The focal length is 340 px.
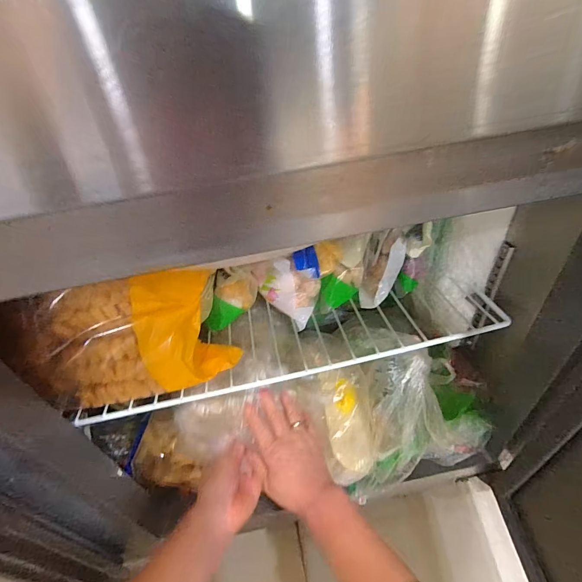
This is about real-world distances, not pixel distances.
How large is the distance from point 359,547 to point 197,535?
0.163m

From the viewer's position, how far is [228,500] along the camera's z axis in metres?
0.387

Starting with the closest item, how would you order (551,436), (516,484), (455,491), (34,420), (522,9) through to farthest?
1. (34,420)
2. (551,436)
3. (516,484)
4. (455,491)
5. (522,9)

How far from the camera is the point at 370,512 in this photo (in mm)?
653

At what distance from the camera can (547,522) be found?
0.437m

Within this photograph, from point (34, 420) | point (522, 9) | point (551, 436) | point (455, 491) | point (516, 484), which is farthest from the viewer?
point (522, 9)

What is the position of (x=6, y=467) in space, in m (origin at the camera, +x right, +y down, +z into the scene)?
(-0.265, 0.164, 0.316)

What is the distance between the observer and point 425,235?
471mm

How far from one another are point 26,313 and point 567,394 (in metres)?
0.569

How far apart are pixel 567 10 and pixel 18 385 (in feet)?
7.164

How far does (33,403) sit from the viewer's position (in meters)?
0.329

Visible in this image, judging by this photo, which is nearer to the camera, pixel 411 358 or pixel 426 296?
pixel 411 358

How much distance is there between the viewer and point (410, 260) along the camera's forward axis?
0.483m

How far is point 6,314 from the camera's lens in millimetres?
323

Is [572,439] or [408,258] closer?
[572,439]

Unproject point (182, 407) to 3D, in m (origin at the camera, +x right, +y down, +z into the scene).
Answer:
(-0.140, 0.151, 0.438)

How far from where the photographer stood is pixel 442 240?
49.0cm

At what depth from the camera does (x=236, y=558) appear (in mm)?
636

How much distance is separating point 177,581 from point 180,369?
0.193 metres

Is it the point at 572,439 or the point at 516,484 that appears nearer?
the point at 572,439

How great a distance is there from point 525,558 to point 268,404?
403mm

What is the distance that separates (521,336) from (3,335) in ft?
1.870

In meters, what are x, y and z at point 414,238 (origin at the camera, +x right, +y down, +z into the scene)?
(0.176, -0.074, 0.486)
